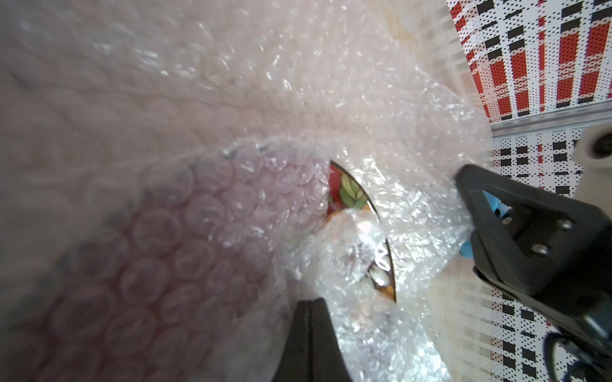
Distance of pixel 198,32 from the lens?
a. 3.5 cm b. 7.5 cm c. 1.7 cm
b

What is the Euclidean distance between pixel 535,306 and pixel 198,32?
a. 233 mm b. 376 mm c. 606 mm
a

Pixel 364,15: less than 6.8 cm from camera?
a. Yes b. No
b

